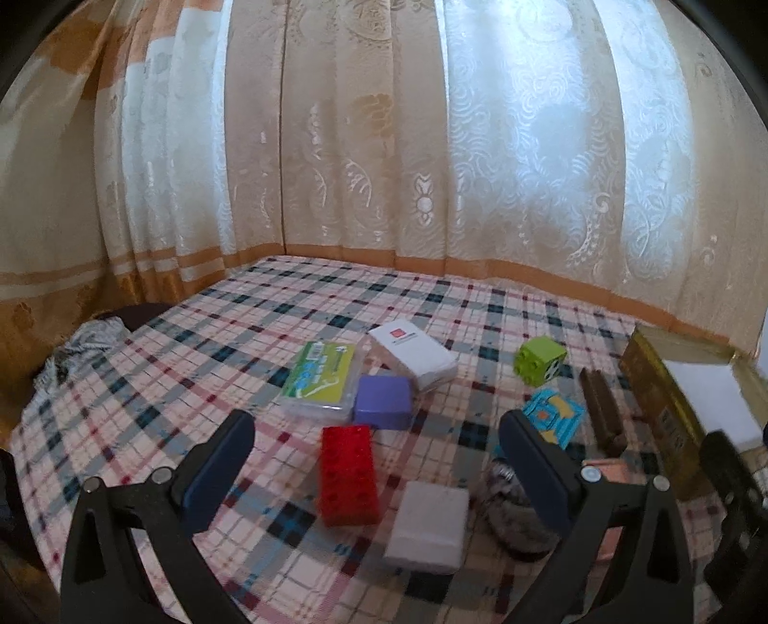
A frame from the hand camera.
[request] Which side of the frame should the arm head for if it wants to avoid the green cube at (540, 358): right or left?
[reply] left
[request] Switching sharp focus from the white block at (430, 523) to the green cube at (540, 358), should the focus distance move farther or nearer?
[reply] farther
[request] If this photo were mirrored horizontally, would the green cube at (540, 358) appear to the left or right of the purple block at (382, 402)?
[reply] left
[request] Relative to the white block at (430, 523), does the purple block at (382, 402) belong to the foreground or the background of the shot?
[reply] the background
